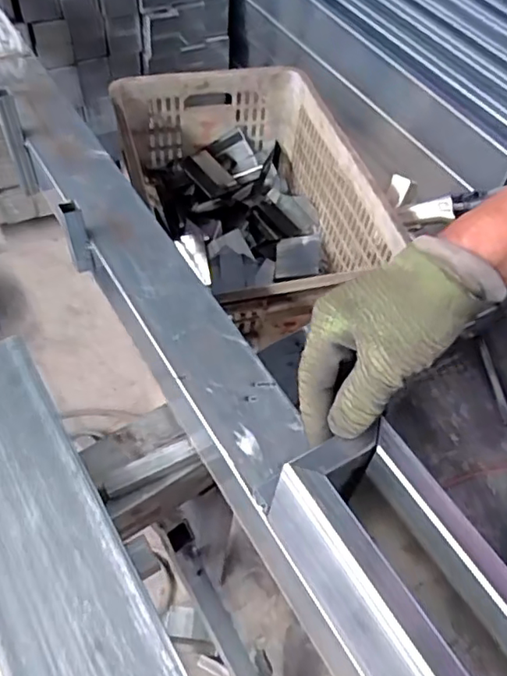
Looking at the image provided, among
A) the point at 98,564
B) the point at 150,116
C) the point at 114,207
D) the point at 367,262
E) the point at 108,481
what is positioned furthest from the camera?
the point at 150,116

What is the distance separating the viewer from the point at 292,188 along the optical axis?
3.902 ft

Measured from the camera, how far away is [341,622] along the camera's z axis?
37.7cm

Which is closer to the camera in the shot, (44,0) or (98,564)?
(98,564)

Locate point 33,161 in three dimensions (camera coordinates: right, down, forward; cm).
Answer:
(-27.6, -22.2, 74.2)

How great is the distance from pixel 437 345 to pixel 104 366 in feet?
3.684

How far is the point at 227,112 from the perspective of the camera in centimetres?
109.7

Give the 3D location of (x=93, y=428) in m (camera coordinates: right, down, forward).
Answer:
(-0.343, 0.194, 1.273)

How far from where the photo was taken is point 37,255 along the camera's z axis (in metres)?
1.566

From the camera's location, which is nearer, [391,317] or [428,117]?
[391,317]

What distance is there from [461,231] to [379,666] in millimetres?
271

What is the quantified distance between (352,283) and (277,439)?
179 millimetres

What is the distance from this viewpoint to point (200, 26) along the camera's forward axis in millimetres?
1430

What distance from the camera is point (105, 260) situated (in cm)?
60.5

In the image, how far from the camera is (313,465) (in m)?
0.382

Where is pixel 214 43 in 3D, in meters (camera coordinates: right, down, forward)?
(-0.097, -0.747, 1.487)

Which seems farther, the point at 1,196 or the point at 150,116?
the point at 1,196

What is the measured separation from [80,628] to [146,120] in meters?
0.883

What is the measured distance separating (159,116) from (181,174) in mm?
114

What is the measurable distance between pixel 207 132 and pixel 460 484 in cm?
91.5

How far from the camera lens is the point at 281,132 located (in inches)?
46.13

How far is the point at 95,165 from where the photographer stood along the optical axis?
2.305 feet

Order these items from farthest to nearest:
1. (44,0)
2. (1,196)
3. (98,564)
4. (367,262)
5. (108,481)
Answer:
1. (1,196)
2. (44,0)
3. (367,262)
4. (108,481)
5. (98,564)
